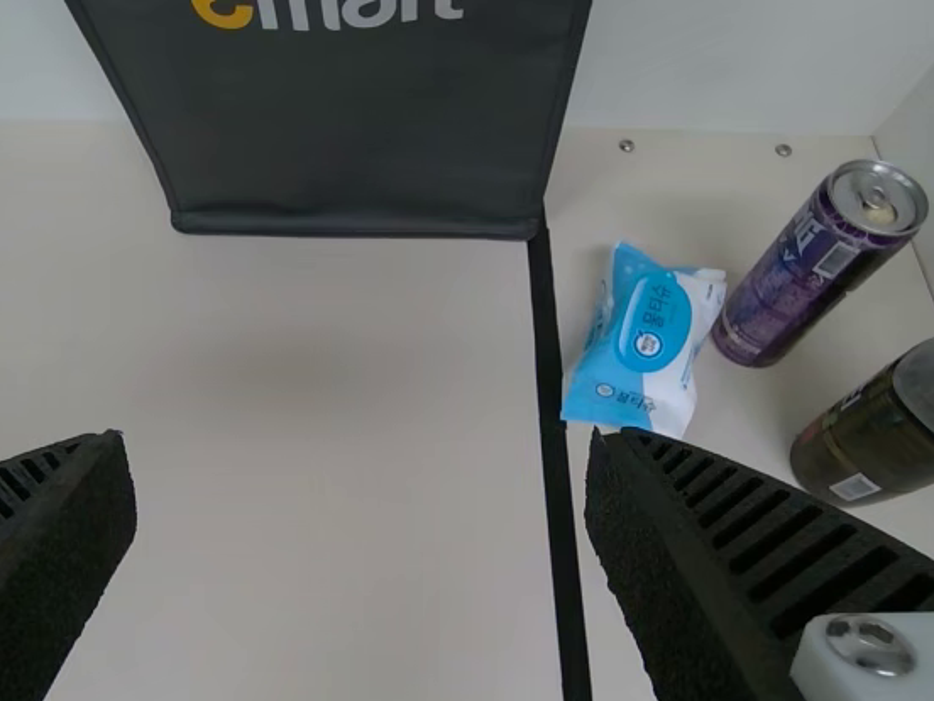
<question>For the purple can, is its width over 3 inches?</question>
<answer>No.</answer>
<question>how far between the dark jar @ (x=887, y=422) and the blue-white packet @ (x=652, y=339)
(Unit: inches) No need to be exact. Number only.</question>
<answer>6</answer>
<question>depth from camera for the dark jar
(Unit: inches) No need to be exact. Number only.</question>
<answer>15</answer>
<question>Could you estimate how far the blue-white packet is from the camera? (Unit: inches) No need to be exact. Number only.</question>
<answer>17</answer>
